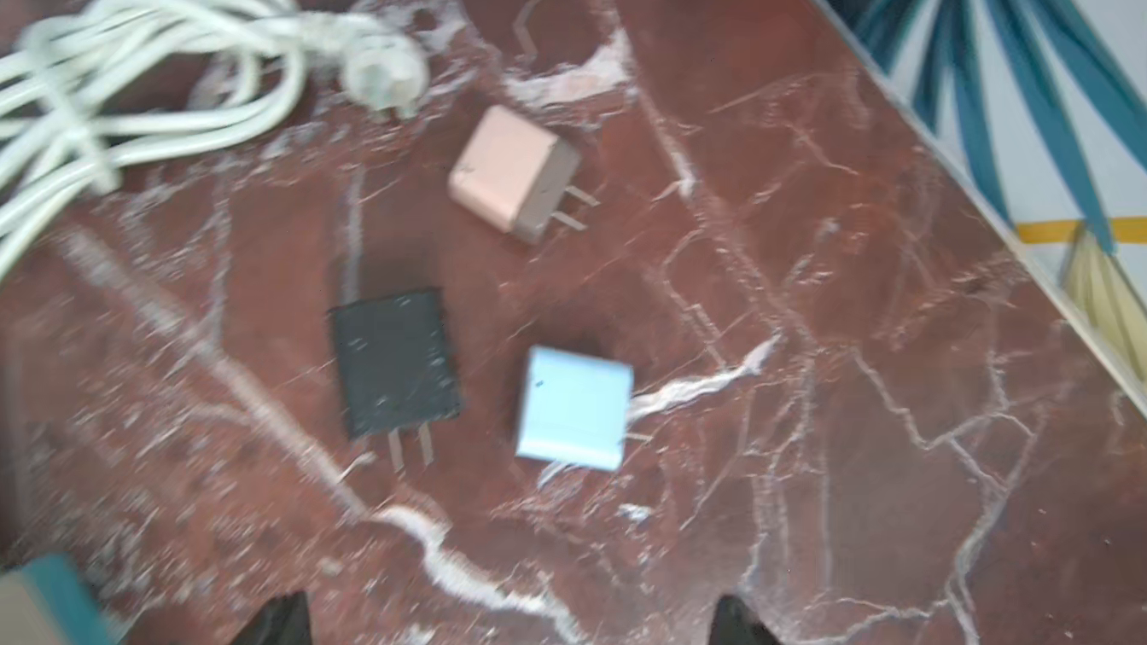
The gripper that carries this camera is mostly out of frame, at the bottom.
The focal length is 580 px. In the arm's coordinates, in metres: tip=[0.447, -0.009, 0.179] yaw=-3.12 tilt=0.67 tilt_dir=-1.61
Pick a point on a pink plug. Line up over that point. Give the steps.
Pink plug: at (511, 175)
Going straight down, the gripper lands at: (483, 500)
Error right in the image ≈ 0.010 m
Error up in the image ≈ 0.129 m
Image right, in the arm's axes = (cos(yaw), sin(yaw)) = (cos(-3.12), sin(-3.12)) = (-1.000, -0.022)
Image up, in the arm's axes = (-sin(yaw), cos(yaw)) = (0.022, -1.000)
Move = error right × image right + error up × image up = 0.010 × (-1.000, -0.022) + 0.129 × (0.022, -1.000) = (-0.007, -0.129) m
Target = tip + move = (0.447, -0.009) + (-0.007, -0.129) = (0.440, -0.138) m
Length of the move = √((-0.007)² + (-0.129)²) = 0.129 m
Lined up already (within 0.02 m)? 0.129 ≥ 0.02, so no
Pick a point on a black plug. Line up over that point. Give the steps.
Black plug: at (396, 375)
Going straight down, the gripper lands at: (483, 500)
Error right in the image ≈ -0.036 m
Error up in the image ≈ 0.048 m
Image right, in the arm's axes = (cos(yaw), sin(yaw)) = (cos(-3.12), sin(-3.12)) = (-1.000, -0.022)
Image up, in the arm's axes = (-sin(yaw), cos(yaw)) = (0.022, -1.000)
Move = error right × image right + error up × image up = -0.036 × (-1.000, -0.022) + 0.048 × (0.022, -1.000) = (0.037, -0.047) m
Target = tip + move = (0.447, -0.009) + (0.037, -0.047) = (0.484, -0.056) m
Length of the move = √(0.037² + (-0.047)²) = 0.060 m
Lined up already (within 0.02 m)? 0.060 ≥ 0.02, so no
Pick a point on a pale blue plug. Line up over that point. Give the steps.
Pale blue plug: at (571, 409)
Going straight down, the gripper lands at: (483, 500)
Error right in the image ≈ 0.035 m
Error up in the image ≈ 0.036 m
Image right, in the arm's axes = (cos(yaw), sin(yaw)) = (cos(-3.12), sin(-3.12)) = (-1.000, -0.022)
Image up, in the arm's axes = (-sin(yaw), cos(yaw)) = (0.022, -1.000)
Move = error right × image right + error up × image up = 0.035 × (-1.000, -0.022) + 0.036 × (0.022, -1.000) = (-0.034, -0.037) m
Target = tip + move = (0.447, -0.009) + (-0.034, -0.037) = (0.413, -0.046) m
Length of the move = √((-0.034)² + (-0.037)²) = 0.050 m
Lined up already (within 0.02 m)? 0.050 ≥ 0.02, so no
